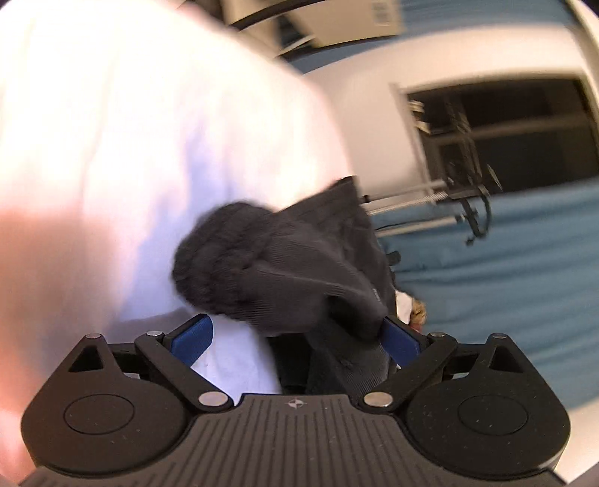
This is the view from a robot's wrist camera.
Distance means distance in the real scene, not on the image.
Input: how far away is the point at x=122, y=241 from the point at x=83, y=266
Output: Roughly 1.2 inches.
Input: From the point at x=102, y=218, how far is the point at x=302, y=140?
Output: Roughly 11.3 inches.
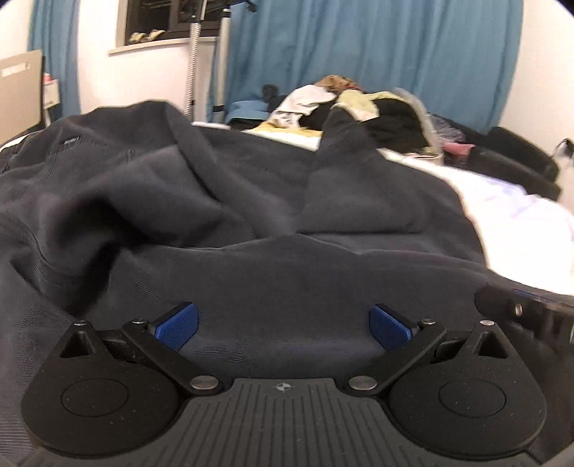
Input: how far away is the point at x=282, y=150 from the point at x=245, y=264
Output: Roughly 8.3 inches.
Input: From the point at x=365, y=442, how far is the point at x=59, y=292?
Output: Roughly 6.0 inches.
